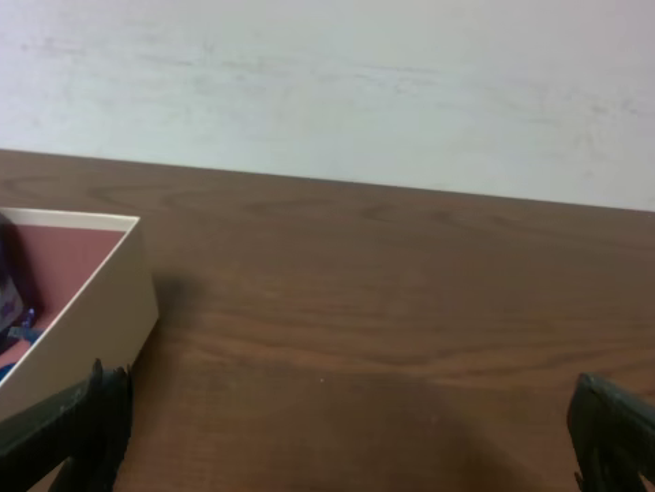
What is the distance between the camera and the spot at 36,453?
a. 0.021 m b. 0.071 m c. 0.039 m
b. 0.071 m
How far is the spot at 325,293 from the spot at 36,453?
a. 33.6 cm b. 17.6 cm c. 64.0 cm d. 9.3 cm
a. 33.6 cm
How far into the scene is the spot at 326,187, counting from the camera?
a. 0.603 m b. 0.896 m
a. 0.603 m
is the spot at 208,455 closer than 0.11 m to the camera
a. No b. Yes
a. No
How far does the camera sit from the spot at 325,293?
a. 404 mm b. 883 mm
a. 404 mm
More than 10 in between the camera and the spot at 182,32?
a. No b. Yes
b. Yes
